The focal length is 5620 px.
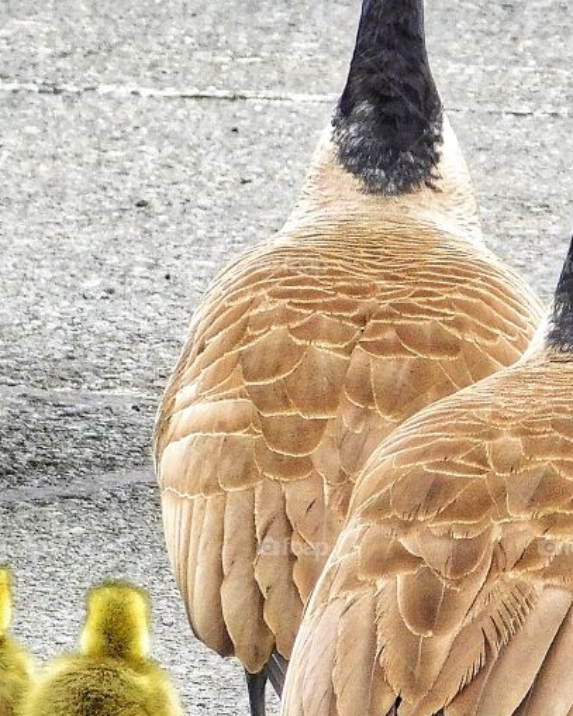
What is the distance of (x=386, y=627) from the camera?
6.53 meters

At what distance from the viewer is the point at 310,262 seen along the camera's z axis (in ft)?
28.7

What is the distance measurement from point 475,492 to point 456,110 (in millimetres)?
9636

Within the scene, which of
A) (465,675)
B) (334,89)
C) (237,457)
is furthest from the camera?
(334,89)

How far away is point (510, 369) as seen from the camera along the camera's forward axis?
784 centimetres

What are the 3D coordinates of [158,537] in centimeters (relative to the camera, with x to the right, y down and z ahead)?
(-24, 34, 1056)

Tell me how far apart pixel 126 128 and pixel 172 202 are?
1.32 m

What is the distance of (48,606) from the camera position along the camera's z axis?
9.86 m

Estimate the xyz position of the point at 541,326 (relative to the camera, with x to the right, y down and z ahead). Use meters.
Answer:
(0.37, -0.05, 8.18)

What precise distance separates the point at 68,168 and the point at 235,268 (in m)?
6.31

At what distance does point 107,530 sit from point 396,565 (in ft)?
13.0

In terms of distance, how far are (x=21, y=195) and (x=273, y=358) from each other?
6.85 metres

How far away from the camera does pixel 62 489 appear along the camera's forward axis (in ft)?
36.2

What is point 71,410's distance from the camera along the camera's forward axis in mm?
11873

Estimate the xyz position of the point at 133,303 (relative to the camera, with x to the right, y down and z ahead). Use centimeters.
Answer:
(-36, -13, 1324)

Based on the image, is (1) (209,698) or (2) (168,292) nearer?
(1) (209,698)

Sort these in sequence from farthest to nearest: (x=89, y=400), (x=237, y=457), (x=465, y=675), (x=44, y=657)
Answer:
(x=89, y=400)
(x=44, y=657)
(x=237, y=457)
(x=465, y=675)

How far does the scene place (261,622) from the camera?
752 cm

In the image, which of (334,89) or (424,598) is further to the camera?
(334,89)

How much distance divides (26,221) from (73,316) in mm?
1472

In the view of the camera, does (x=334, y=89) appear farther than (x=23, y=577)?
Yes

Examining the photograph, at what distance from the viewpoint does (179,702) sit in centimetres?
882

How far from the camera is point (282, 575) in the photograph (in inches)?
295
